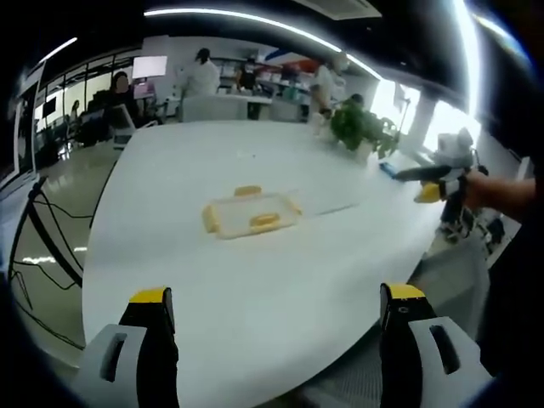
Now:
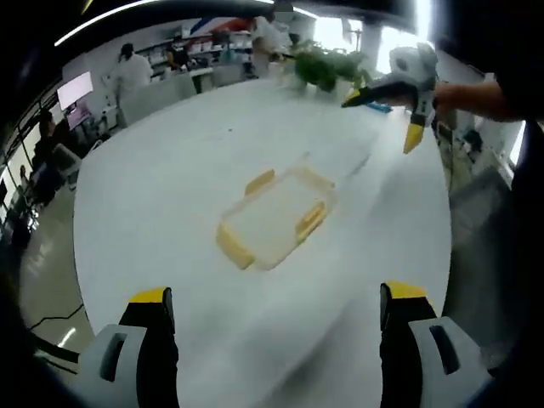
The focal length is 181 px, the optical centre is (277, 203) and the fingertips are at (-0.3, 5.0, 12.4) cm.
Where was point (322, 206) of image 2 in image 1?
[277, 217]
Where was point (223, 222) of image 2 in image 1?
[211, 205]
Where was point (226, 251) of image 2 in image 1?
[204, 220]
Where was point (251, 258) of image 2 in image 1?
[216, 228]
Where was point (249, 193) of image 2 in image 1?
[237, 195]
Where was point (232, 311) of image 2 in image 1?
[187, 251]
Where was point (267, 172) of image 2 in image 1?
[255, 186]
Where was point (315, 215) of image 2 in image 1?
[269, 220]
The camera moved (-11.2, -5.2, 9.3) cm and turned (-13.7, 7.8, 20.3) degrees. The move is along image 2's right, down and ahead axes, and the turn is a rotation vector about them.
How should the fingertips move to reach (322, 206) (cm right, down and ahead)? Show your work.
In image 1: (277, 217)
Lens distortion: small
Without the rotation = (277, 217) rotated by (13.7, -7.8, -20.3) degrees = (250, 178)
Disparity in x = 250 - 322 = -72 px
Pixels from centre = 250 - 277 = -27 px
Depth = (focal length · move right - pixels from centre · move ahead) / disparity = (181 · (-11.2) - (-27) · 9.3) / (-72) = (-2027.2 - (-251.1)) / (-72) = -1776.1 / (-72) = 24.7 cm
Right of the camera ≈ 6.4 cm
Down from the camera ≈ 0.4 cm
From the fingertips = (right, down, depth) - fingertips = (6.4, 0.4, 24.7) - (-0.3, 5.0, 12.4) = (6.7, -4.6, 12.3) cm
Is that point where the fingertips would close? no
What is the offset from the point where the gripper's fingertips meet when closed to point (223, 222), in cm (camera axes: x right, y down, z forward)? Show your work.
In image 1: (211, 205)
Lens distortion: small
Without the rotation = (211, 205) rotated by (13.7, -7.8, -20.3) degrees = (178, 190)
Disparity in x = 178 - 223 = -45 px
Pixels from centre = 178 - 277 = -99 px
Depth = (focal length · move right - pixels from centre · move ahead) / disparity = (181 · (-11.2) - (-99) · 9.3) / (-45) = (-2027.2 - (-920.7)) / (-45) = -1106.5 / (-45) = 24.6 cm
Right of the camera ≈ -7.6 cm
Down from the camera ≈ 2.6 cm
From the fingertips = (right, down, depth) - fingertips = (-7.6, 2.6, 24.6) - (-0.3, 5.0, 12.4) = (-7.3, -2.4, 12.2) cm
Is that point where the fingertips would close? no
